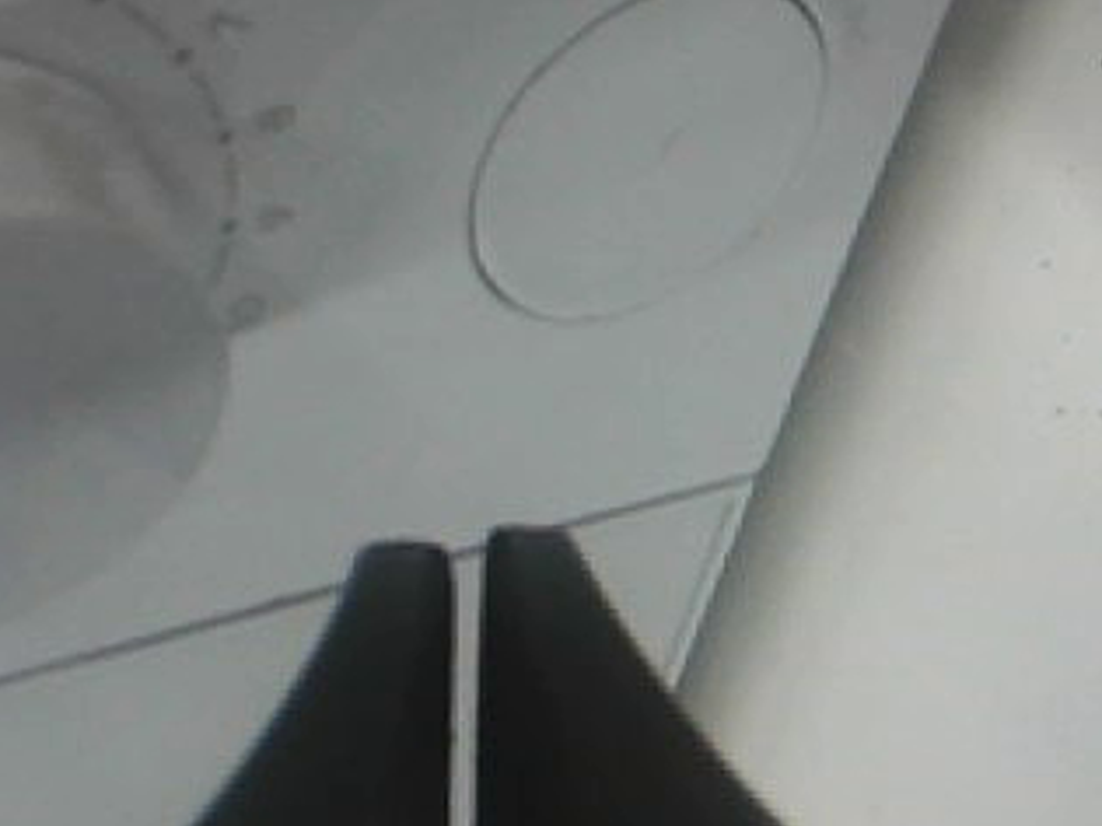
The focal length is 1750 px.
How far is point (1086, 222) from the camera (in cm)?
16.4
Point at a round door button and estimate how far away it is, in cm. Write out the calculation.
Pixel: (652, 145)
Endpoints: (484, 276), (813, 20)
Apparent size = sqrt((813 - 484)^2 + (276 - 20)^2) = 417 px
True size: about 3.5 cm
Distance from the camera = focal length * true size / apparent size = 1750 * 3.5 / 417 = 14.7 cm
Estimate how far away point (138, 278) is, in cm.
10.6
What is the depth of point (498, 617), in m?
0.106
